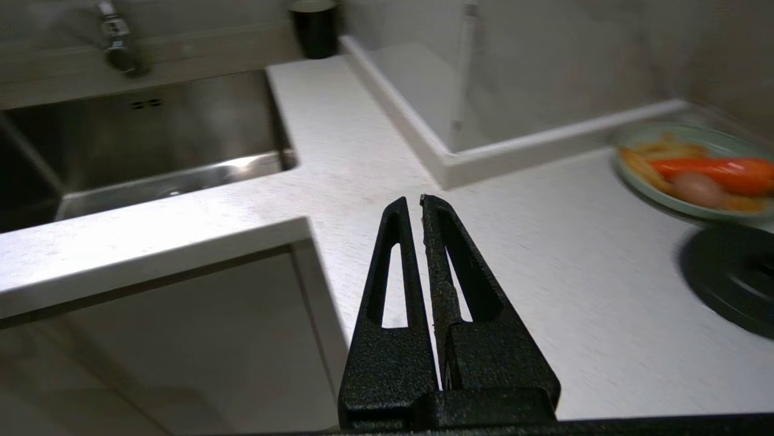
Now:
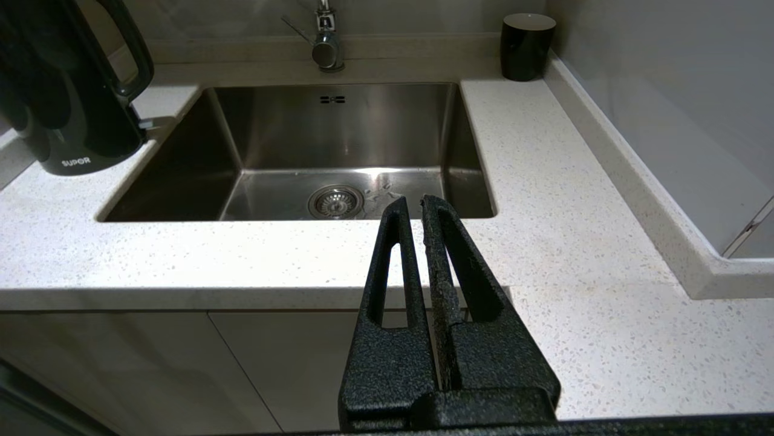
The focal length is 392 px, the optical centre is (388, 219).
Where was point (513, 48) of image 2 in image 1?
[304, 30]
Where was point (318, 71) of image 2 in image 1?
[123, 78]
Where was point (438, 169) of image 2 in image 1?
[274, 153]
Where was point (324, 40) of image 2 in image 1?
[116, 45]
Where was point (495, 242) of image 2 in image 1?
[296, 186]
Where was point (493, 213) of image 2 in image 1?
[296, 166]
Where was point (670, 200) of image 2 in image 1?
[422, 123]
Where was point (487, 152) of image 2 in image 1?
[290, 120]
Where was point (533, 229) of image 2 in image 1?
[328, 170]
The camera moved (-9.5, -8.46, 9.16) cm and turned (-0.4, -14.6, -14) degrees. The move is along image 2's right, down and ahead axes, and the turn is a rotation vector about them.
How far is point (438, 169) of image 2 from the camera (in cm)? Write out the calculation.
Match in image 1: (274, 153)
Lens distortion: small
With the camera's turn undone = (274, 153) rotated by (0.4, 14.6, 14) degrees = (395, 140)
Disparity in x = 395 - 438 = -43 px
Pixels from centre = 395 - 388 = 7 px
Depth = (focal length × move right - pixels from centre × move ahead) / disparity = (392 × (-9.5) - 7 × 9.16) / (-43) = (-3724 - 64.12) / (-43) = -3788.12 / (-43) = 88.1 cm
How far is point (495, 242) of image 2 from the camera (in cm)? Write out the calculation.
Match in image 1: (296, 186)
Lens distortion: small
With the camera's turn undone = (296, 186) rotated by (0.4, 14.6, 14) degrees = (407, 175)
Disparity in x = 407 - 495 = -88 px
Pixels from centre = 407 - 388 = 19 px
Depth = (focal length × move right - pixels from centre × move ahead) / disparity = (392 × (-9.5) - 19 × 9.16) / (-88) = (-3724 - 174.04) / (-88) = -3898.04 / (-88) = 44.3 cm
